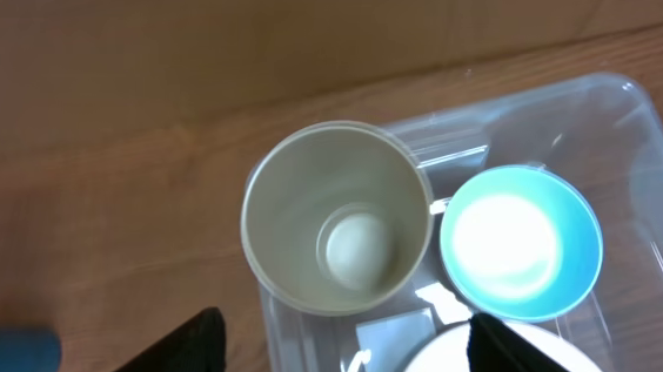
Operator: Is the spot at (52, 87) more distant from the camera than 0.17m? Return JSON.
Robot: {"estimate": true}
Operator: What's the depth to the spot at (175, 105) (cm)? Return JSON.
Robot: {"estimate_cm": 42}
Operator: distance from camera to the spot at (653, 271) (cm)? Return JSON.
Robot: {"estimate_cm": 33}
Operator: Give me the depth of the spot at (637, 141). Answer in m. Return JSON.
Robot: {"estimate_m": 0.24}
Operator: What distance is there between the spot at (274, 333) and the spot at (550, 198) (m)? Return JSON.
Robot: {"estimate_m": 0.24}
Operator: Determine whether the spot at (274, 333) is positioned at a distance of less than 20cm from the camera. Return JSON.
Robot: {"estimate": false}
